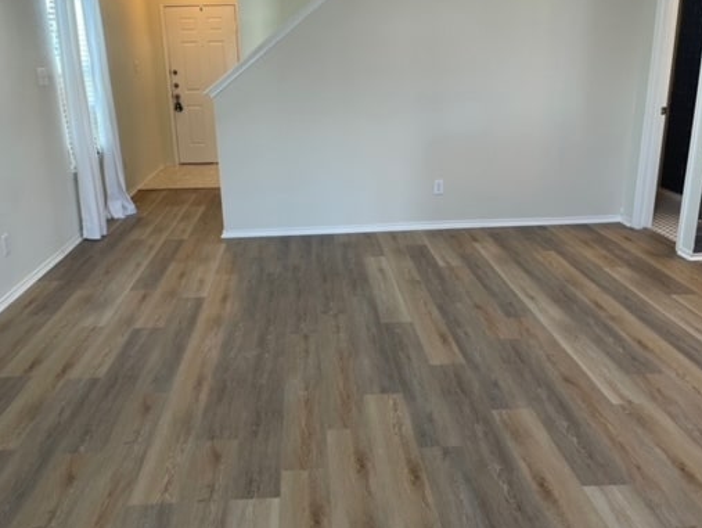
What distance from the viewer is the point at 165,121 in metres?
8.33

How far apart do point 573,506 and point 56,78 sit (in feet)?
14.7

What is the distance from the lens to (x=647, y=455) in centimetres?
238

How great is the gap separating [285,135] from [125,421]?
9.67ft

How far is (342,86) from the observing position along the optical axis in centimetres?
493

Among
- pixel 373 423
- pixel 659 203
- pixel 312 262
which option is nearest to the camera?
pixel 373 423

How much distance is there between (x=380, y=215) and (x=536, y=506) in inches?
132

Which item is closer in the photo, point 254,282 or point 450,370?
point 450,370

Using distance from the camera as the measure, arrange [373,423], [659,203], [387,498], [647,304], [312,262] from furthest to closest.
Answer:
1. [659,203]
2. [312,262]
3. [647,304]
4. [373,423]
5. [387,498]

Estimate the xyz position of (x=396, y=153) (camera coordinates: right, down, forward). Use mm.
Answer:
(355, -867, 5111)

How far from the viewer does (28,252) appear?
4195 mm

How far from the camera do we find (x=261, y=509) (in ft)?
6.90

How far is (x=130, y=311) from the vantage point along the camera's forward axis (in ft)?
12.2

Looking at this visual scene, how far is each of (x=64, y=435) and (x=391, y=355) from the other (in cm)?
149

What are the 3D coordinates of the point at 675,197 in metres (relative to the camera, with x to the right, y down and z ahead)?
(2.90, -0.59, 5.96)

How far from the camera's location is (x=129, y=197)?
614 cm

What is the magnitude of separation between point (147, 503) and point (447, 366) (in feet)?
4.88

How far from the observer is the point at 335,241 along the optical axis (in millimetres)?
5029

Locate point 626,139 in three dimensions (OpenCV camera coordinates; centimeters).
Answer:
(217, -98, 523)

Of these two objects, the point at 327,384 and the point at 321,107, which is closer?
the point at 327,384

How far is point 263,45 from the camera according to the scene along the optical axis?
4.77 m

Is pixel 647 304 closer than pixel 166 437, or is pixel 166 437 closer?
pixel 166 437

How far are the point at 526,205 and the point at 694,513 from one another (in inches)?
138
